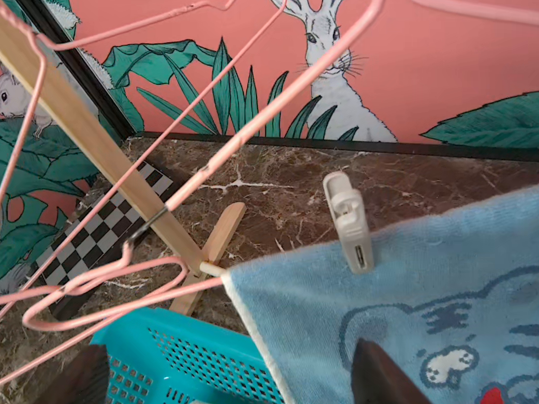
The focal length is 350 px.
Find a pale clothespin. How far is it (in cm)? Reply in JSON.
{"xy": [345, 204], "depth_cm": 16.2}
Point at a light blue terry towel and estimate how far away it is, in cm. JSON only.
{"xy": [494, 292], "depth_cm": 21.8}
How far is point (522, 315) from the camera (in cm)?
23.6
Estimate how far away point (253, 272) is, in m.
0.186
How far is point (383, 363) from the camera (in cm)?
8.0
